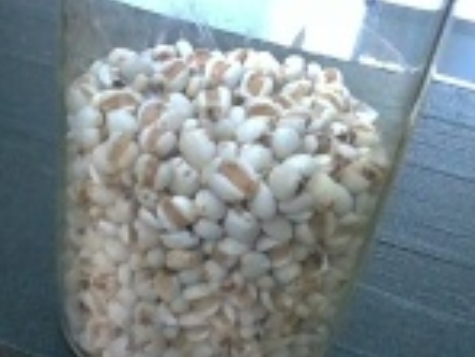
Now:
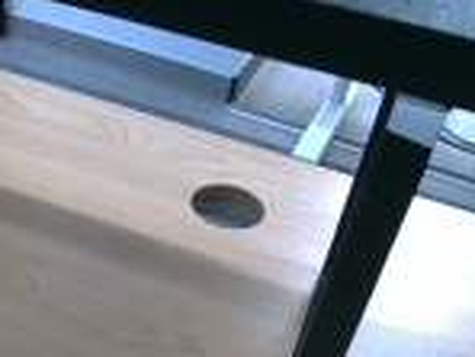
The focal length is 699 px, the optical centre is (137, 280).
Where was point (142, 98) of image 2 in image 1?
hidden
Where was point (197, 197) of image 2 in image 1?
hidden
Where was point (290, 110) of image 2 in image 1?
hidden
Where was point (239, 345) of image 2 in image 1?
out of view
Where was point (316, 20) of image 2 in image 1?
out of view
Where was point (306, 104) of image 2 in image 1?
hidden
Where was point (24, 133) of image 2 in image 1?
hidden
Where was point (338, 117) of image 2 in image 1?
hidden
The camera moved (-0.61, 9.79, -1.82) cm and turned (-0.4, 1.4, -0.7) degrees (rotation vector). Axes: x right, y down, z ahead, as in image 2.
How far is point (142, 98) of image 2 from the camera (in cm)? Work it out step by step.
Same point in image 1: hidden, so can't triangulate
Depth: about 183.7 cm
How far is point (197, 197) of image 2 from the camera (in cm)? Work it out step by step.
Same point in image 1: hidden, so can't triangulate
Depth: about 47.8 cm
